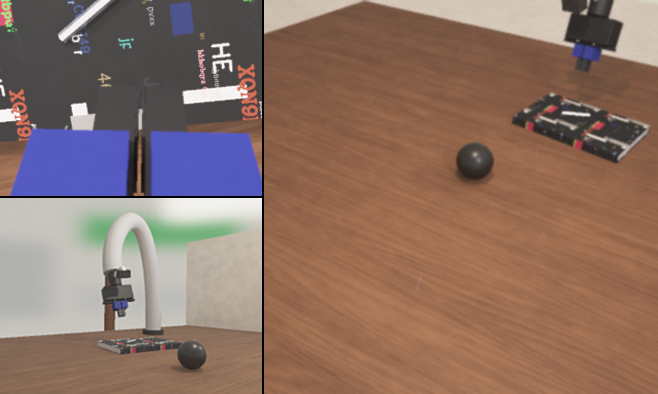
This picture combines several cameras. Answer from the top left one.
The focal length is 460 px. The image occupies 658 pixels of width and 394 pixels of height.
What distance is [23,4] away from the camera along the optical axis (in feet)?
0.62

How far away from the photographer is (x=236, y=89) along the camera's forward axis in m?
0.19

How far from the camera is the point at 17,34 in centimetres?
19.2

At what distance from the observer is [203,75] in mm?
187
